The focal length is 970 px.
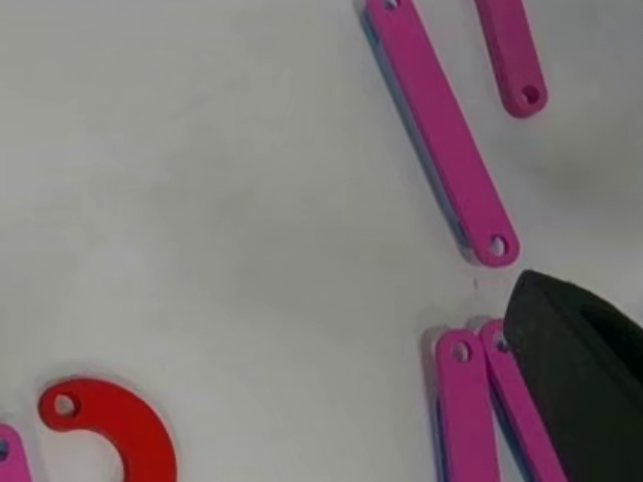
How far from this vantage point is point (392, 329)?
413 mm

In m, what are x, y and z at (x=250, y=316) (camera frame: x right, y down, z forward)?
(-0.029, 0.030, 0.388)

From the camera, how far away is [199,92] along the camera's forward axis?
407 mm

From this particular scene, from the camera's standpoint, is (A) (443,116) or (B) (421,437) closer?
(B) (421,437)

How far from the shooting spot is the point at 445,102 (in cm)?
44.0

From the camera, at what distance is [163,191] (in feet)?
1.271

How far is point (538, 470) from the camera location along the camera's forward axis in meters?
0.411

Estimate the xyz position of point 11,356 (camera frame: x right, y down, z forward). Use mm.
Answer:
(-113, 42, 342)

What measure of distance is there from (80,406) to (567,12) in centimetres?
29.5

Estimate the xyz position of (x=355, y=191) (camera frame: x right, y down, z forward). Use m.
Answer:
(0.012, -0.020, 0.424)

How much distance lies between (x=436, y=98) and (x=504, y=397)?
12.7 cm

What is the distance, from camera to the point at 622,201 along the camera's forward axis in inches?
18.86

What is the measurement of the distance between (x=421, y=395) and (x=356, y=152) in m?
0.104

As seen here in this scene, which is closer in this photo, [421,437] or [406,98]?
[421,437]

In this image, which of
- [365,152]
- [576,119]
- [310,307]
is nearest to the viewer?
[310,307]

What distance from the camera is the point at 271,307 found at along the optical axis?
1.290ft

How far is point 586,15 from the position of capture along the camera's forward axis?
502 mm

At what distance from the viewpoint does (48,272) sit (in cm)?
35.8

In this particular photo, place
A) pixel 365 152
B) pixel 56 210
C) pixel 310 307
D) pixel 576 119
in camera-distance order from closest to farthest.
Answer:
pixel 56 210
pixel 310 307
pixel 365 152
pixel 576 119

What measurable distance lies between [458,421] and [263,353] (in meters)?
0.081

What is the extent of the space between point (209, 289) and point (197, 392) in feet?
0.137

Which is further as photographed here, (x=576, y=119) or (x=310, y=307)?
(x=576, y=119)

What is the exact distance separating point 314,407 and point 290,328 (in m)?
0.033
